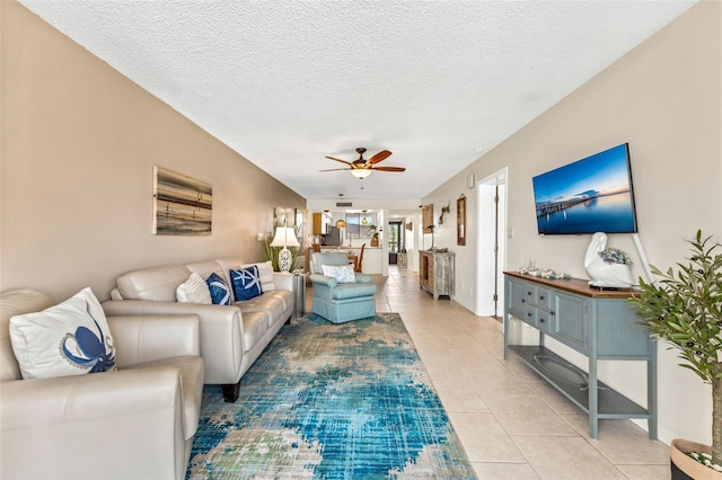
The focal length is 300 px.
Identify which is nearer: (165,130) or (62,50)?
(62,50)

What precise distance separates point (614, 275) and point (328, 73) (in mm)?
2386

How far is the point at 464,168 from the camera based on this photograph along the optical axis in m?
5.04

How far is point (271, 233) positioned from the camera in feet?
18.9

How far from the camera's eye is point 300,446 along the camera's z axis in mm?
1715

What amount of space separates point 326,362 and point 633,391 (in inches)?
92.0

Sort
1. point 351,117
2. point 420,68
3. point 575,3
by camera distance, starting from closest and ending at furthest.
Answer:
1. point 575,3
2. point 420,68
3. point 351,117

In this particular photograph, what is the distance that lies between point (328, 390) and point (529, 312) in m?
1.78

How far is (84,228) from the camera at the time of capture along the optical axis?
196 centimetres

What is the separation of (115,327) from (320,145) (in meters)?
2.89

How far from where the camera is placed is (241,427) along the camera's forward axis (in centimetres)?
188

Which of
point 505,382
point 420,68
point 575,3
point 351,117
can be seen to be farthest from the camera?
point 351,117

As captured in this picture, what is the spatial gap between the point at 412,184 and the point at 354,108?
12.7 feet

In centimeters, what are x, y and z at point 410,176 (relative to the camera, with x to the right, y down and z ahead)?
(94, -123, 569)

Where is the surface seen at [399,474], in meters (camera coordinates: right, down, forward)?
(0.20, 1.21, 1.52)

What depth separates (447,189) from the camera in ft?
20.2

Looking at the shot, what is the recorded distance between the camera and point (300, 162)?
4707mm

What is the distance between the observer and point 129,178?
2322 millimetres

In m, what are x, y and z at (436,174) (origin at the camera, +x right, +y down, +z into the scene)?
(1.39, -1.23, 5.50)

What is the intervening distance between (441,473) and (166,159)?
322cm

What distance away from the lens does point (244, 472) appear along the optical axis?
1521 mm

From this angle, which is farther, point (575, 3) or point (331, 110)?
point (331, 110)

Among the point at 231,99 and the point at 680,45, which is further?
the point at 231,99
